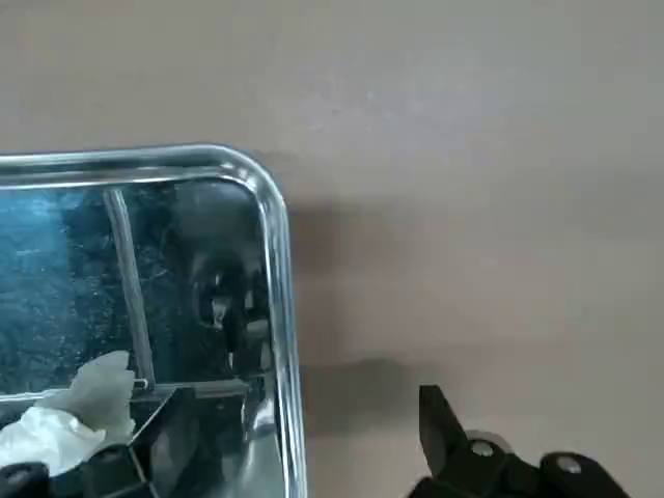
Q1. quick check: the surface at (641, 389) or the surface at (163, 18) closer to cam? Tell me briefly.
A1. Pretty sure it's the surface at (163, 18).

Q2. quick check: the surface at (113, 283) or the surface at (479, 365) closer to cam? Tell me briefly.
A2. Pretty sure it's the surface at (113, 283).

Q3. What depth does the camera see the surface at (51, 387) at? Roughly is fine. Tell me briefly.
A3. The camera is 16 cm from the surface at (51, 387).

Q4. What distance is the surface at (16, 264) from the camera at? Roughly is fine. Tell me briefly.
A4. I'd estimate 15 cm.

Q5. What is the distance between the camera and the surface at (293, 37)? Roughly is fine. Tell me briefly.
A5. It's 15 cm away.

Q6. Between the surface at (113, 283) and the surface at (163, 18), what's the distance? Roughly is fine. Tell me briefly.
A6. Around 10 cm.

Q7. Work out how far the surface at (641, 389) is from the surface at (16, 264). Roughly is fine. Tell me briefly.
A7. Somewhere around 27 cm.

